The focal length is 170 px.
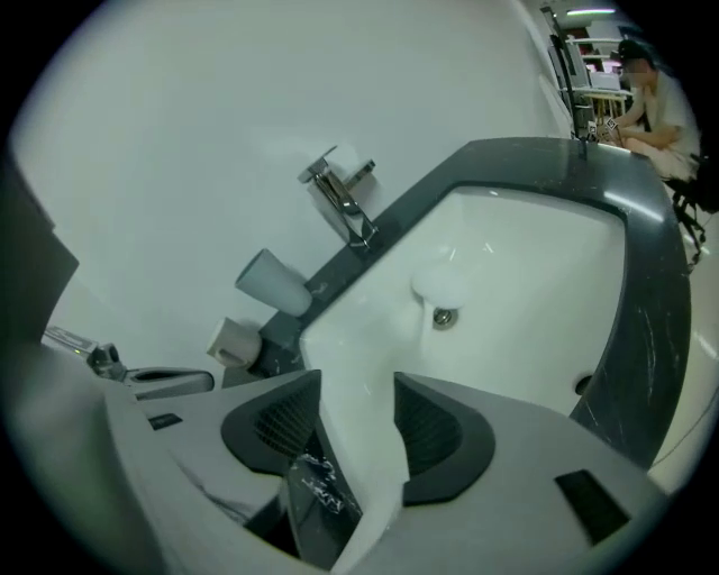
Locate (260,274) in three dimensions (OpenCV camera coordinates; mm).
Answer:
(-169, -23, 268)

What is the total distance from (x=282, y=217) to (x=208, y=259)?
0.190 metres

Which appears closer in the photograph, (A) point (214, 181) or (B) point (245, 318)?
(A) point (214, 181)

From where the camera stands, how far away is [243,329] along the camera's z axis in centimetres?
32.4

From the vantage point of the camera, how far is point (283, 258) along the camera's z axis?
38.3cm

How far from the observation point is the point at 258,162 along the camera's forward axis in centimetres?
26.9

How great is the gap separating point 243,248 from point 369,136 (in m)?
0.403

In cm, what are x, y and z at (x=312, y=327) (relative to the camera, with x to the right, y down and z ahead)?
(-9.0, 7.7, 32.3)

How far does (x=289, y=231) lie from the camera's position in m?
0.364

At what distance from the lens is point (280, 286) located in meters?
0.300

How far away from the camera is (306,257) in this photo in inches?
16.03

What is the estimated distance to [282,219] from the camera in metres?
0.346

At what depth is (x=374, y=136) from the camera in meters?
0.346

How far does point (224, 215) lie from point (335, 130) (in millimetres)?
305

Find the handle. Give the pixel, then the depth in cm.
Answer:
(361, 173), 33.7 cm

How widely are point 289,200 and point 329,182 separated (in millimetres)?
103

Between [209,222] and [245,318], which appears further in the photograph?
[245,318]
